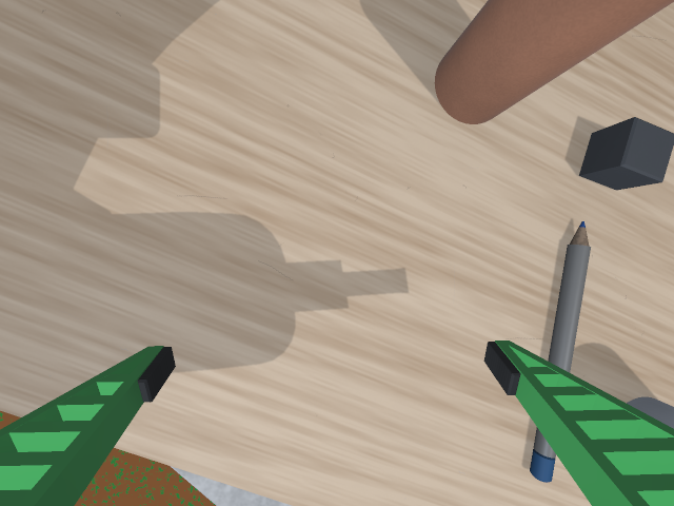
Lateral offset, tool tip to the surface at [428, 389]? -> right 4.3 centimeters
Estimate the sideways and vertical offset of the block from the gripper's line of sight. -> right 12.0 centimeters, up 5.3 centimeters
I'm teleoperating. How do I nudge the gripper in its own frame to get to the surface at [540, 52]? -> right 6.1 centimeters, up 8.3 centimeters, forward 2.5 centimeters
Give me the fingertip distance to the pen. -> 11.2 centimeters
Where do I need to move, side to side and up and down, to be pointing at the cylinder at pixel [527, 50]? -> right 5.8 centimeters, up 8.4 centimeters
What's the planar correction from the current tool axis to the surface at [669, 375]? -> right 16.7 centimeters, down 5.1 centimeters
